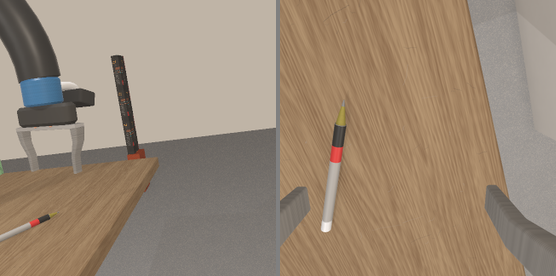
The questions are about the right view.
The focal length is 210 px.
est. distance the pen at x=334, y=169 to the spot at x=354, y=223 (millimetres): 71
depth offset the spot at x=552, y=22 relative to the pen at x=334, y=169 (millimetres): 421
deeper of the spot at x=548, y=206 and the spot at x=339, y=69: spot at x=548, y=206
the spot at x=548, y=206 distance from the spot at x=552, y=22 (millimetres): 845
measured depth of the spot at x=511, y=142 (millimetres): 964
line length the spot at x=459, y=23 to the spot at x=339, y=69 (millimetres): 107
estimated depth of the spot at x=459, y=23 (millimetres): 171
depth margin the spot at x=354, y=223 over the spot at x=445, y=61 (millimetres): 52
